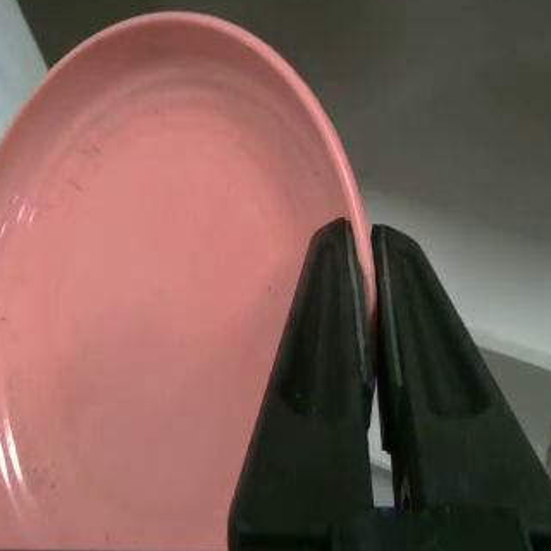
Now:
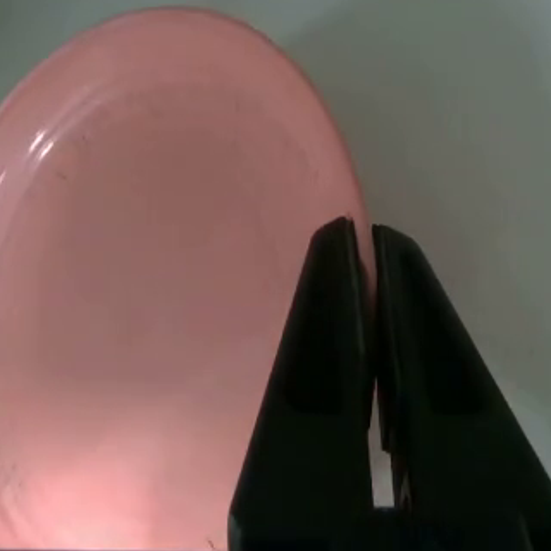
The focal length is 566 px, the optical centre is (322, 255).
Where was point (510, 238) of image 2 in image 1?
[493, 153]
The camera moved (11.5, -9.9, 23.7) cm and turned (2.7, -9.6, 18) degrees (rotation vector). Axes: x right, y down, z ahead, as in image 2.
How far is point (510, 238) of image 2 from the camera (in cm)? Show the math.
Same point in image 1: (493, 153)
Lens distortion: small
Corrected for the turn = (493, 153) rotated by (-2.7, 9.6, -18) degrees = (560, 109)
Disparity in y = 109 - 238 = -129 px
Pixels from centre = 109 - 255 = -146 px
Depth = (focal length * move down - pixels from centre * move ahead) / disparity = (566 * (-9.9) - (-146) * 23.7) / (-129) = (-5603.4 - (-3460.2)) / (-129) = -2143.2 / (-129) = 16.6 cm
